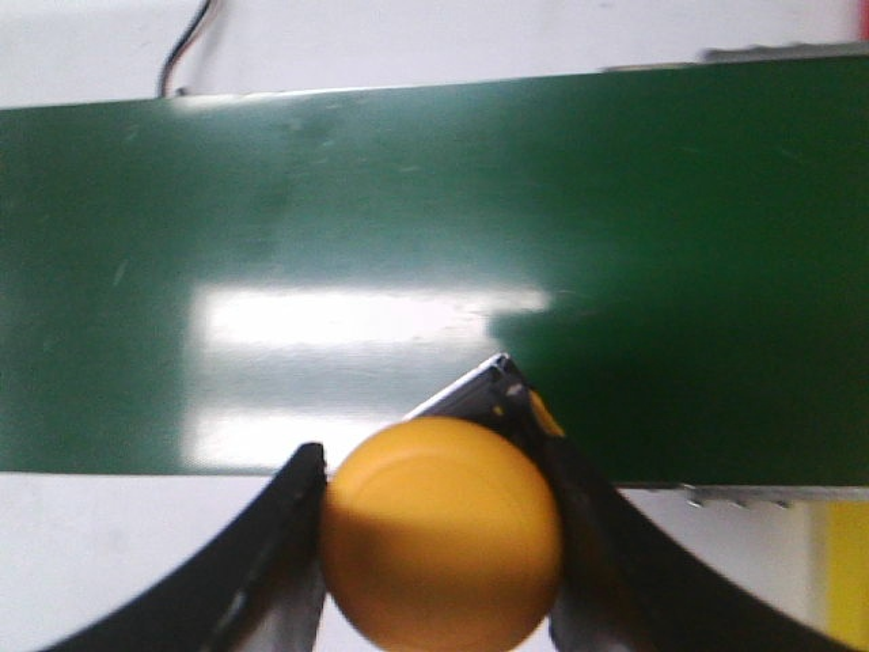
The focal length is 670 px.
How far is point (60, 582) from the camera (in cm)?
34.4
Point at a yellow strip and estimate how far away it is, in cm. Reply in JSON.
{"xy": [850, 571], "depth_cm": 26.8}
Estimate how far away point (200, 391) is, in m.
0.263
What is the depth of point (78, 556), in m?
0.344
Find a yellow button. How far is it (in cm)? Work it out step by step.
Position in the image: (444, 533)
Opposite edges: (322, 534), (561, 534)
Size in pixels = 561 - 322 = 239 px
Real size ≈ 3.5 cm
Depth = focal length · real size / size in pixels = 670 · 3.5 / 239 = 9.8 cm
